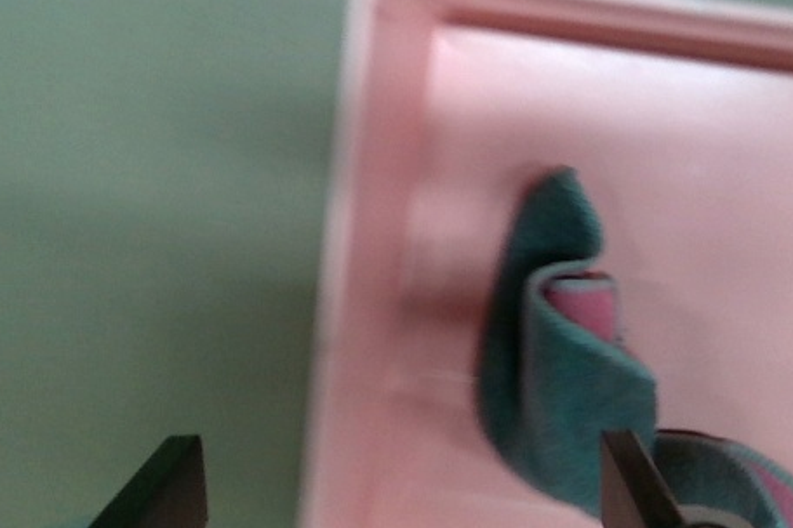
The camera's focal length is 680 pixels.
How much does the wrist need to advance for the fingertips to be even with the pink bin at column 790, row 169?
Around 13.6cm to go.
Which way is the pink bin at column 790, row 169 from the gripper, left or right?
Right, judging by the image.
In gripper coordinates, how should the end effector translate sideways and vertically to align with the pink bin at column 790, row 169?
It's 16.2cm to the right and 5.7cm up in the gripper's frame.
